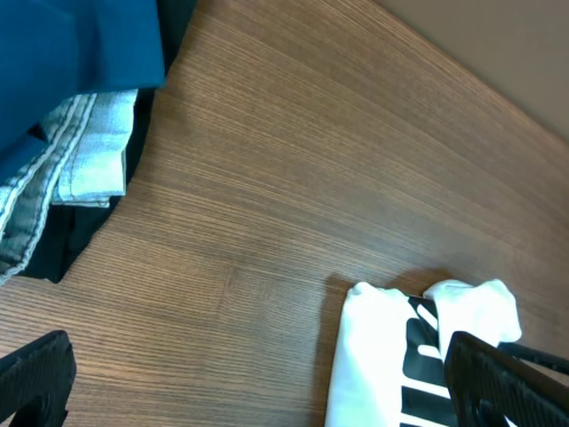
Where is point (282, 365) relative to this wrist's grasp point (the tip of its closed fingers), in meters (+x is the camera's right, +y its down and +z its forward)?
(0.005, 0.092, 0.223)

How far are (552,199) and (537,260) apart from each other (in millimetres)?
85

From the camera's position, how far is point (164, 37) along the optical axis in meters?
0.25

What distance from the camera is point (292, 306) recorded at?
1.062 ft

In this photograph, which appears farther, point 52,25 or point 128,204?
point 128,204

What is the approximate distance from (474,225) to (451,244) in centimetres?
4.4

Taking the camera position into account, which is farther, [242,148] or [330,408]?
[330,408]

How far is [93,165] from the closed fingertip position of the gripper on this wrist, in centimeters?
15.3

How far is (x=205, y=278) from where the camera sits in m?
0.29

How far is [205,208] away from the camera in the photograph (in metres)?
0.29

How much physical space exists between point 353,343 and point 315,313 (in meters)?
0.04

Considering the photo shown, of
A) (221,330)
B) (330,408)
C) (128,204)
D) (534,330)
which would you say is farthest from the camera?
(534,330)

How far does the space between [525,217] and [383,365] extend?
0.961 feet

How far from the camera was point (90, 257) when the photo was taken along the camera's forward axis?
25.0 cm

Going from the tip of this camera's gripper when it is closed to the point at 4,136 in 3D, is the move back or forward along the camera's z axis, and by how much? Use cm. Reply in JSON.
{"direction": "forward", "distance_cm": 5.8}

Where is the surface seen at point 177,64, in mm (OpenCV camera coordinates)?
(-80, -111, 282)

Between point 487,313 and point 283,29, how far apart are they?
1.033 feet

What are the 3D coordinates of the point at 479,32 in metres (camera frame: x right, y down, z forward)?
(0.190, -0.176, 0.384)

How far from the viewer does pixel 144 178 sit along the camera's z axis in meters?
0.27

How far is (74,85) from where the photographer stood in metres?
0.17

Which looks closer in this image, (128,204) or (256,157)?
(128,204)

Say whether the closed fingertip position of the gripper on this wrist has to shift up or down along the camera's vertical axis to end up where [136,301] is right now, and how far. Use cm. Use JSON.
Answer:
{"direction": "down", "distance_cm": 2.8}

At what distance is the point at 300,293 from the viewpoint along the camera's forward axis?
0.33 metres

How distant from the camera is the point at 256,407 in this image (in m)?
0.30

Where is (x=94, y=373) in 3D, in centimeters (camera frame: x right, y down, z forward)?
(-12.8, 10.7, 24.9)

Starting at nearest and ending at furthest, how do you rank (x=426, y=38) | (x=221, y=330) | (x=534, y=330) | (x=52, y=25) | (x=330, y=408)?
(x=52, y=25), (x=221, y=330), (x=330, y=408), (x=426, y=38), (x=534, y=330)

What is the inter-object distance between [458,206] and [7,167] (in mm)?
407
